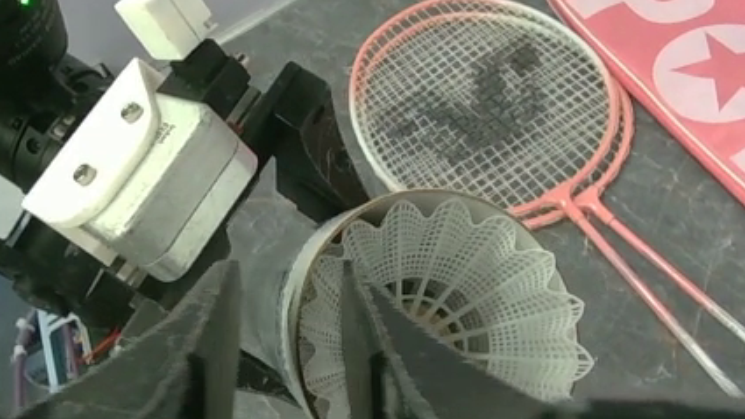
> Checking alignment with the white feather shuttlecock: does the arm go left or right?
Right.
